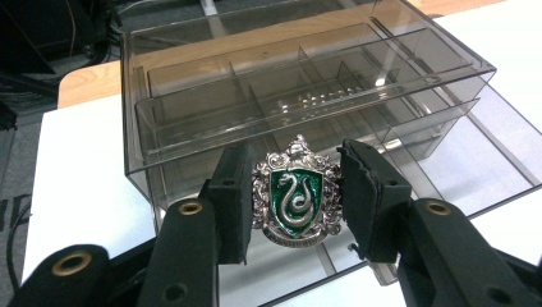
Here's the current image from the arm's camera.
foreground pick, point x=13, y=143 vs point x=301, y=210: point x=301, y=210
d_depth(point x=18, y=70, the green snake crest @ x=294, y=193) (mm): 982
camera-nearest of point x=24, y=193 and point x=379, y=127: point x=379, y=127
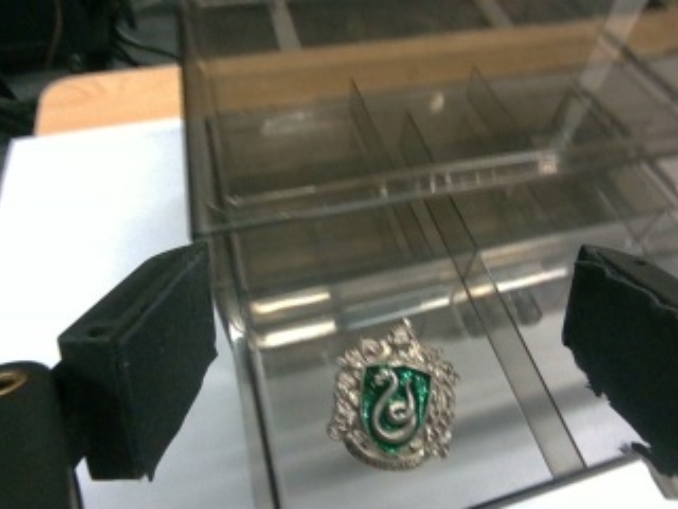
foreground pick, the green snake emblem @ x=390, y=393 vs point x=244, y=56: green snake emblem @ x=390, y=393
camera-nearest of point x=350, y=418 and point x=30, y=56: point x=350, y=418
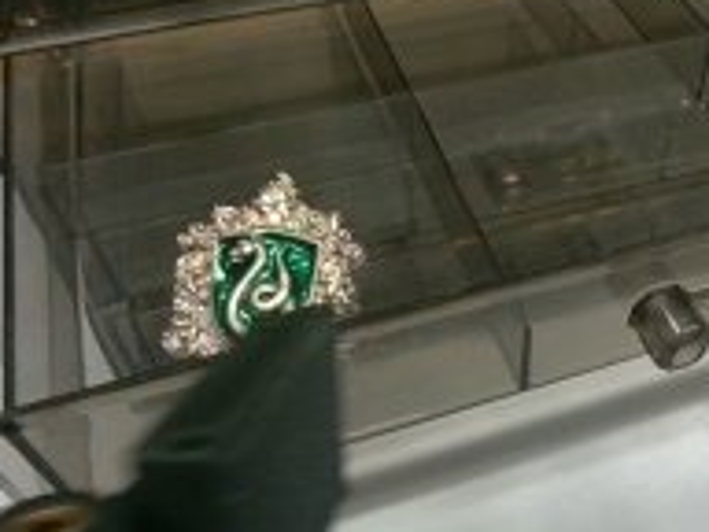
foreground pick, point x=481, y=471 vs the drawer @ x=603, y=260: drawer @ x=603, y=260
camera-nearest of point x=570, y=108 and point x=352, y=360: point x=352, y=360
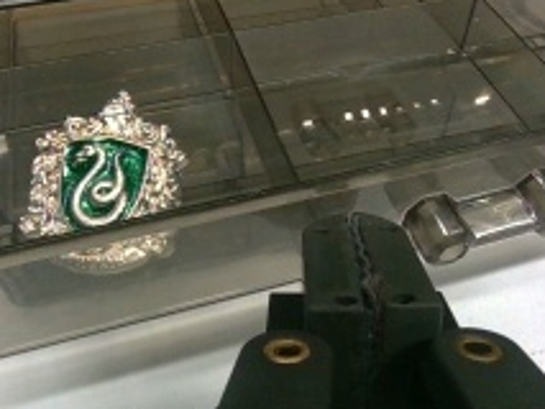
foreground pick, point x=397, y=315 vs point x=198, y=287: point x=397, y=315
